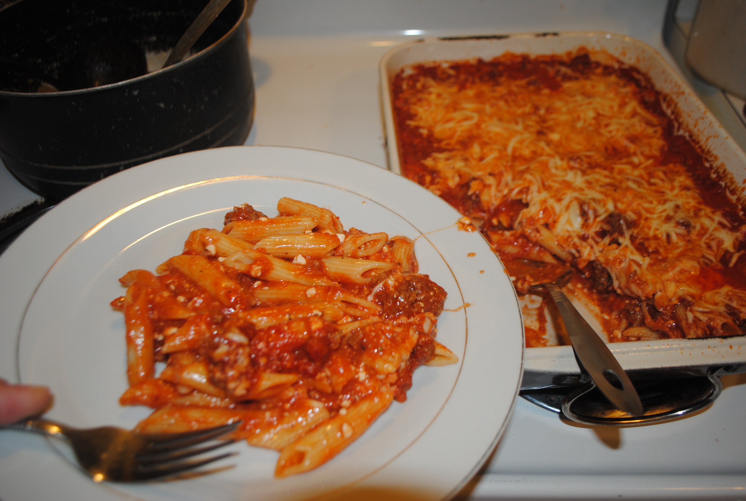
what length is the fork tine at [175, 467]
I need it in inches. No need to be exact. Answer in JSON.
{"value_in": 2}
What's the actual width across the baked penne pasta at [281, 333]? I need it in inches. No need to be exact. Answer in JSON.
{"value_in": 6}
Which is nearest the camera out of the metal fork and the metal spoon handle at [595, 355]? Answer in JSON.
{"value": "metal fork"}
